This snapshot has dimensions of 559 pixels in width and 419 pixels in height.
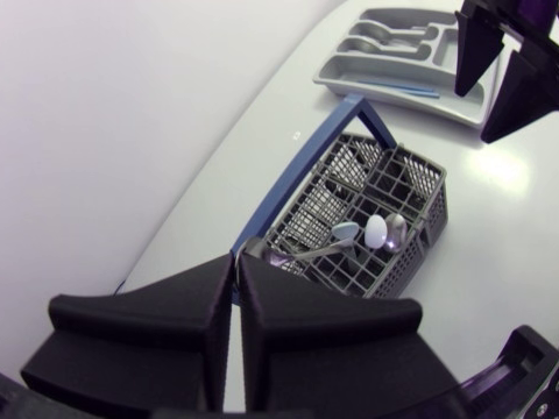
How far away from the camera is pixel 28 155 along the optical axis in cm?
44.3

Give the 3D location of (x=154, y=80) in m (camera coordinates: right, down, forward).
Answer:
(-0.316, -0.334, 0.568)

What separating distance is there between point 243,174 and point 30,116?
585 mm

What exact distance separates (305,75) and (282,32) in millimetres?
216

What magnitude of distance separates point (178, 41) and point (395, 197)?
2.110 ft

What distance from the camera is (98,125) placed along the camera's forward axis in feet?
1.756

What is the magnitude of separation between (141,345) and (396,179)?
255mm

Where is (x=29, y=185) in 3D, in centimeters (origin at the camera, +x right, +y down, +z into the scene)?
(-67.0, -5.1, 47.5)

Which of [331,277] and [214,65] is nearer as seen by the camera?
[331,277]

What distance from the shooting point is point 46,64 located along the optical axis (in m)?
0.375

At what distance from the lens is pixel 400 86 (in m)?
0.424

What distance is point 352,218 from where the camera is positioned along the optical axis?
25.9 cm

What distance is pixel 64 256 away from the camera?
621 mm

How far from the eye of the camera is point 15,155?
418mm

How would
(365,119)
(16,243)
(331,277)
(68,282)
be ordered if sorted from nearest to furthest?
(365,119), (331,277), (16,243), (68,282)

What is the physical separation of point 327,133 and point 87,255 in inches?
32.38

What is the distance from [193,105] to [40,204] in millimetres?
539

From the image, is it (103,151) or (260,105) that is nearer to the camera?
(103,151)

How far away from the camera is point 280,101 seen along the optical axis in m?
0.647

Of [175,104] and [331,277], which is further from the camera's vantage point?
[175,104]

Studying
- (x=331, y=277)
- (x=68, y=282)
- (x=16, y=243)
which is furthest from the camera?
(x=68, y=282)

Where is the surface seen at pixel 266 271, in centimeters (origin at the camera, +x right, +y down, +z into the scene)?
(-0.4, 2.0, 8.3)

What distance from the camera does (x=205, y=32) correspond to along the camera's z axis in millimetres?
576
